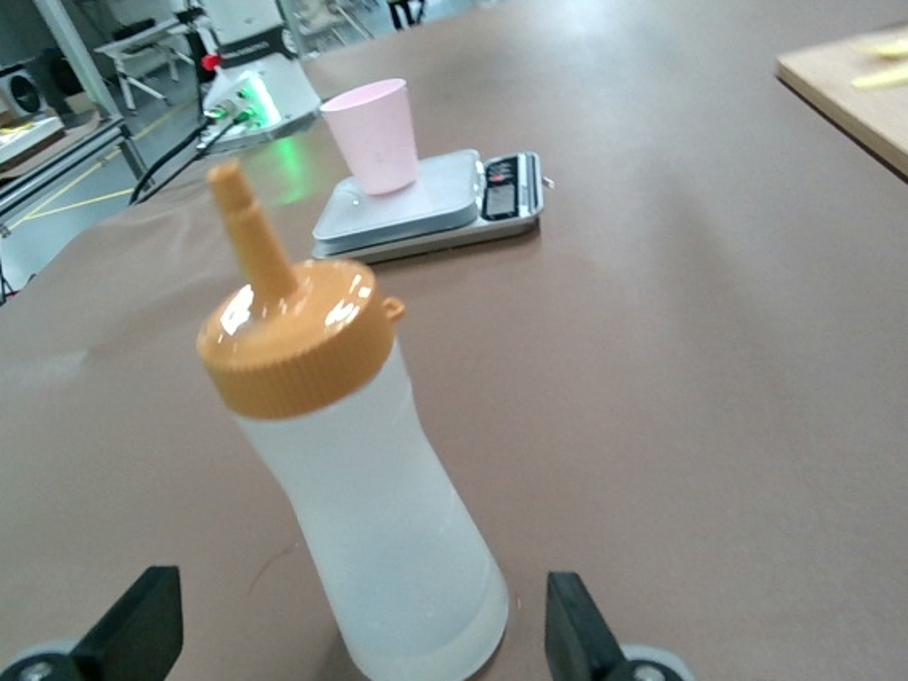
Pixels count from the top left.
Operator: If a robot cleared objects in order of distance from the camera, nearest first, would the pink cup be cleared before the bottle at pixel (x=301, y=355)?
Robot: No
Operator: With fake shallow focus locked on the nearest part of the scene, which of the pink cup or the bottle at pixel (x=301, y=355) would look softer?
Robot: The pink cup
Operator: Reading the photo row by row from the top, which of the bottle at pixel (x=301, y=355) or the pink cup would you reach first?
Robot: The pink cup
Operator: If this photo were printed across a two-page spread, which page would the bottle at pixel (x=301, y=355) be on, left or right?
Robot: Left
